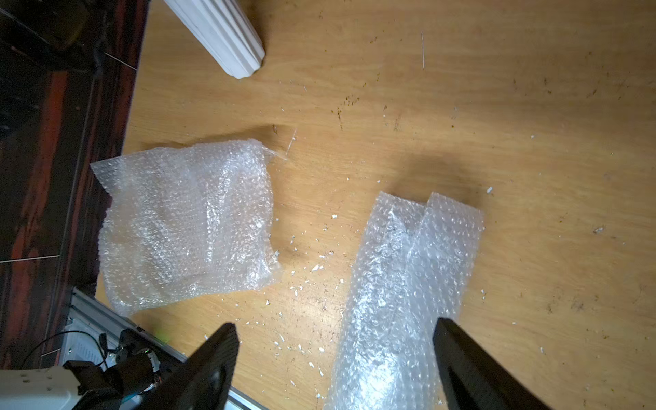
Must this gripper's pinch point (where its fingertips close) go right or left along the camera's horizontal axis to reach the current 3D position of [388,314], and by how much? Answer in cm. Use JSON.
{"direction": "right", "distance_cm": 5.6}

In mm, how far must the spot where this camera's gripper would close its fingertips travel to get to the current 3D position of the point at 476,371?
51

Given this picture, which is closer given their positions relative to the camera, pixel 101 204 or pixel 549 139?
pixel 549 139

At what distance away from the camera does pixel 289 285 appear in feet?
1.22

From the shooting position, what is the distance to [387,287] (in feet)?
0.75

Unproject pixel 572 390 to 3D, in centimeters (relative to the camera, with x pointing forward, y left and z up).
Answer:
(25.0, -26.4, -19.0)

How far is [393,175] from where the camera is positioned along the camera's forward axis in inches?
12.89

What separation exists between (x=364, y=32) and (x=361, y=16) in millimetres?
26

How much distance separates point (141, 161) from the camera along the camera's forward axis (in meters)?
0.46

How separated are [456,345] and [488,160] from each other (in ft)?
0.90

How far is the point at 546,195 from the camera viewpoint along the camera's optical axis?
0.878ft

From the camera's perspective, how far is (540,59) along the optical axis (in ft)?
0.91

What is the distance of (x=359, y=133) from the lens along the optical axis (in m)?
0.35

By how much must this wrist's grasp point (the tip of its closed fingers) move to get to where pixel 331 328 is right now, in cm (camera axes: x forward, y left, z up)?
(24.9, -0.1, -12.4)

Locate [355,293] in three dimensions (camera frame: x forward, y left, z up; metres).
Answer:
(0.245, -0.027, -0.089)

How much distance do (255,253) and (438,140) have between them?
0.29 metres

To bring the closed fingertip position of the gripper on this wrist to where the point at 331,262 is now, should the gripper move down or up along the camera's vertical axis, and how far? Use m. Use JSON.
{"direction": "down", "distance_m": 0.032}

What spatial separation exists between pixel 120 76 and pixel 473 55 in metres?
0.76

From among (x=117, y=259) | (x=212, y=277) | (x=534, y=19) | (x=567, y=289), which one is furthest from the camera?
(x=117, y=259)

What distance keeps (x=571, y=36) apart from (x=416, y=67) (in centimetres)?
17.2

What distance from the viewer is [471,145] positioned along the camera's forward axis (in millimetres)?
297

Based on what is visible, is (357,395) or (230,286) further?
(230,286)

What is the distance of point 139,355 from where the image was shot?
1.450ft

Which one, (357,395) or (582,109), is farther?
(582,109)

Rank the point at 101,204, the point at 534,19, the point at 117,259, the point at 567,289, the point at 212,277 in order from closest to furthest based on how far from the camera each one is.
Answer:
the point at 567,289
the point at 534,19
the point at 212,277
the point at 117,259
the point at 101,204

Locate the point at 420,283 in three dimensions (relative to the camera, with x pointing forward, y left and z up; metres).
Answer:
(0.221, -0.086, -0.071)

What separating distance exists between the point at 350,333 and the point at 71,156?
0.72 m
